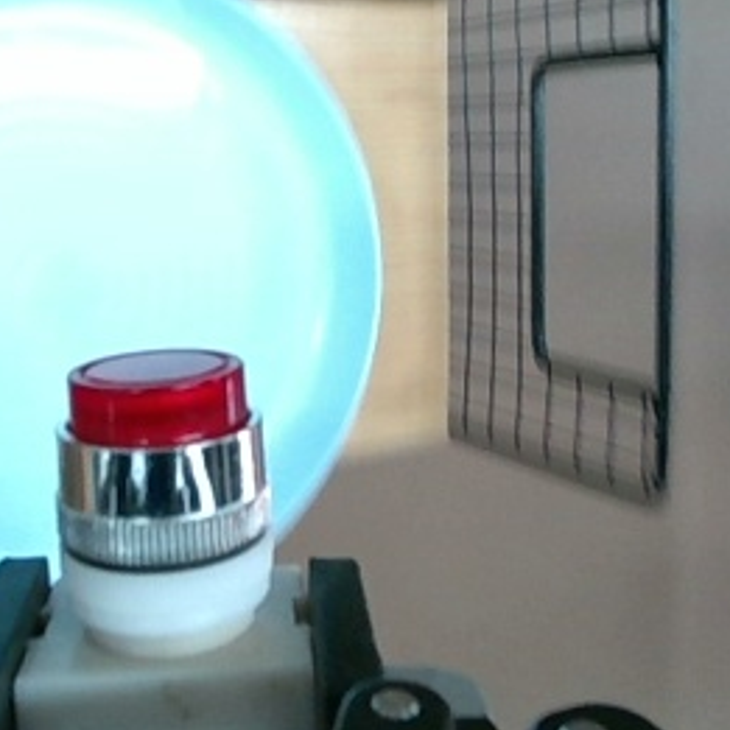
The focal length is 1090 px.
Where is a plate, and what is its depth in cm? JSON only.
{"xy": [54, 158], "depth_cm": 30.9}
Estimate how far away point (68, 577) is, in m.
0.14
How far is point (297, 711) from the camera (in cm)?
13.2
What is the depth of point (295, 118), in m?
0.34
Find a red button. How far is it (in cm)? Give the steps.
Location: (177, 395)
Edge pixels: (71, 398), (244, 398)
Span in the image = 244 − 71 = 173 px
True span ≈ 2.2 cm
Depth = focal length × true span ÷ span in the image = 1090 × 2.2 ÷ 173 = 13.9 cm
